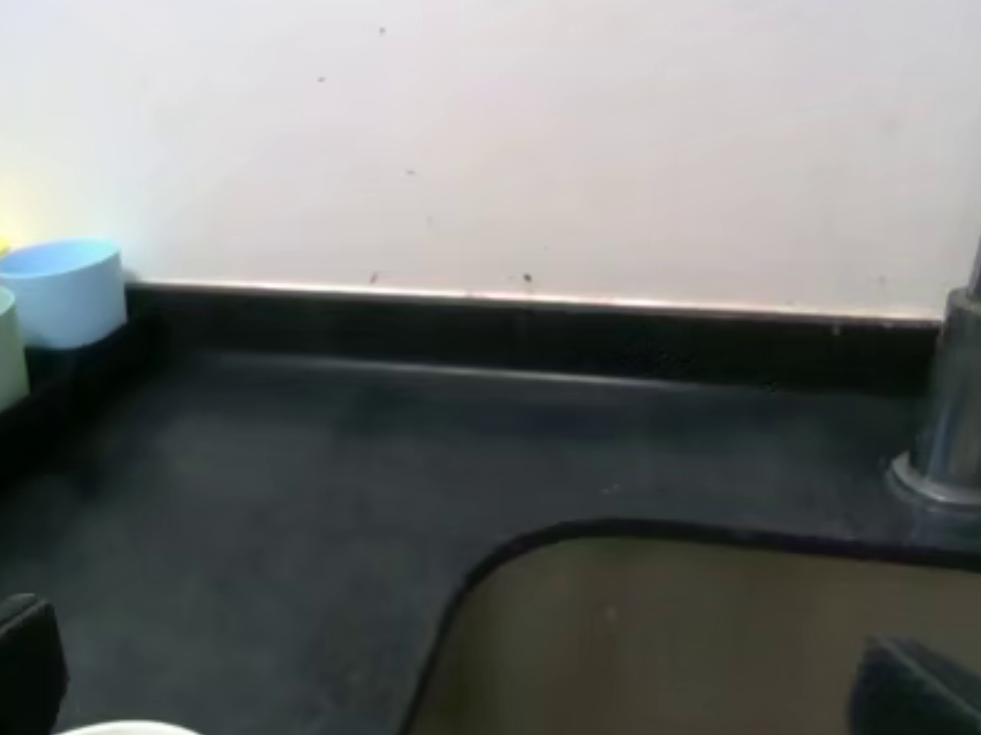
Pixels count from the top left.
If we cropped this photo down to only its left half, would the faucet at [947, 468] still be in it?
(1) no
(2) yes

1

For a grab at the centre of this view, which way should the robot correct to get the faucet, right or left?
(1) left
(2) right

2

